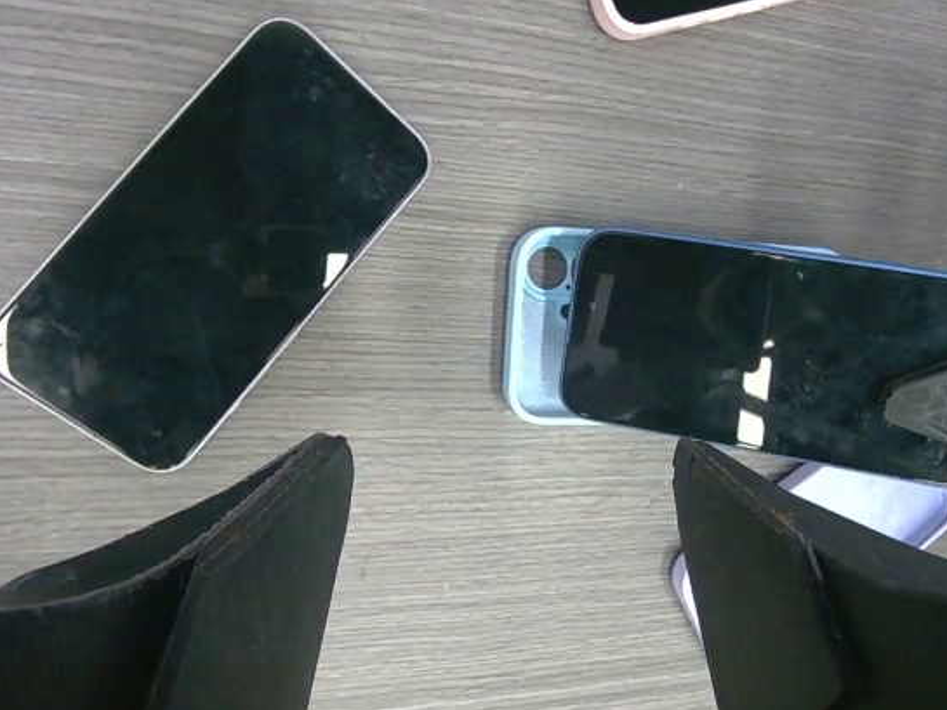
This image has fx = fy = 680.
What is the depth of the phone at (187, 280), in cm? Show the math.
Real span ≈ 14.5 cm
Edge pixels: (65, 419), (363, 81)
Span in pixels = √((363 − 65)² + (419 − 81)²) = 451 px
Depth = focal length × real span / span in pixels = 680 × 14.5 / 451 = 21.9 cm
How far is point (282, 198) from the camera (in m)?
0.225
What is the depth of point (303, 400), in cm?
24.5
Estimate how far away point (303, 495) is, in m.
0.117
